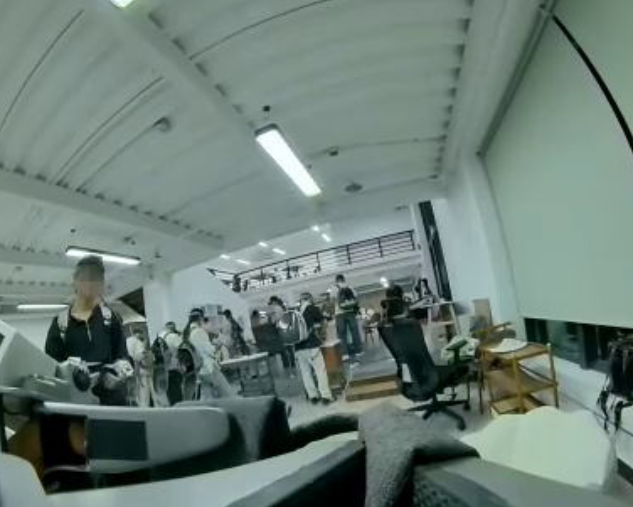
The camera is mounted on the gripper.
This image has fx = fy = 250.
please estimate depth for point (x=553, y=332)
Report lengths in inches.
67.8 in

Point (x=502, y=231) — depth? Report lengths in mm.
2161 mm

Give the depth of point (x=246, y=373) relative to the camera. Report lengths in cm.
363.0 cm

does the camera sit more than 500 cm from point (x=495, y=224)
No

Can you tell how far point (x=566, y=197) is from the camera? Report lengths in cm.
113.1 cm

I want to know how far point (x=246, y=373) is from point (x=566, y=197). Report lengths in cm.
421.6 cm

